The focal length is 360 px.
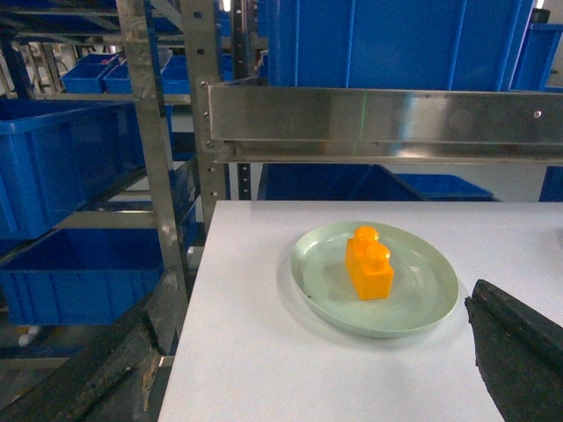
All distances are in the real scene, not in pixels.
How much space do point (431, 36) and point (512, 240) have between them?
0.953 ft

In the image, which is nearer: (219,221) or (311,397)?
(311,397)

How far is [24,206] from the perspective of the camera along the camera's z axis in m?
0.511

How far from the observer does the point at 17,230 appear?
52.2 centimetres

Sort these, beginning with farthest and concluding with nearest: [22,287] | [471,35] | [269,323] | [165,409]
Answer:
[22,287], [471,35], [269,323], [165,409]

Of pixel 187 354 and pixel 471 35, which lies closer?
pixel 187 354

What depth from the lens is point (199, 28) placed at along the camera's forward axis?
53.0 cm

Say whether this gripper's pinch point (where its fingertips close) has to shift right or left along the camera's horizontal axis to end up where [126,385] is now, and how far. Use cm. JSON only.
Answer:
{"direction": "left", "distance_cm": 4.4}

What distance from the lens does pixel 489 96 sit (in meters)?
0.459

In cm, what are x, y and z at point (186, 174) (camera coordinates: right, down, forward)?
(-21.1, -9.0, 73.8)

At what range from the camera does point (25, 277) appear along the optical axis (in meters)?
0.882

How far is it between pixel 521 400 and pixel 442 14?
18.44 inches

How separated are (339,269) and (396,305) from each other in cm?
7.6

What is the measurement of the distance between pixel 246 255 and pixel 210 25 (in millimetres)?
353

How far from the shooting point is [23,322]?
929mm

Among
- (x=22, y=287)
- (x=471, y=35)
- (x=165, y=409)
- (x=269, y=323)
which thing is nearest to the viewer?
(x=165, y=409)

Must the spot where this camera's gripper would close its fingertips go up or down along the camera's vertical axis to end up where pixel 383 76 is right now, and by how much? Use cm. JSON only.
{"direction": "up", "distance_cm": 20.4}

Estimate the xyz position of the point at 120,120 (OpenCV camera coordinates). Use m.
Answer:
(-0.391, -0.225, 0.821)

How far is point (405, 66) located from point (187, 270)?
56.1cm

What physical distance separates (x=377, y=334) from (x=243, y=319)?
12.9 cm

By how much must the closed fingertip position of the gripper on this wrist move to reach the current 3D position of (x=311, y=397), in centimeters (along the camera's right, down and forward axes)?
(1.0, 12.2, 18.4)

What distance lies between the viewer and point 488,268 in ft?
1.402

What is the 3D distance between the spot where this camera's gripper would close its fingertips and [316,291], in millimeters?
287

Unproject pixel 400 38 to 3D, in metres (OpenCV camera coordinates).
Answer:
(0.138, -0.223, 0.438)

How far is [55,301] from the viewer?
3.009ft

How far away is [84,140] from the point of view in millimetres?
659

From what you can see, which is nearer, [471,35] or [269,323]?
[269,323]
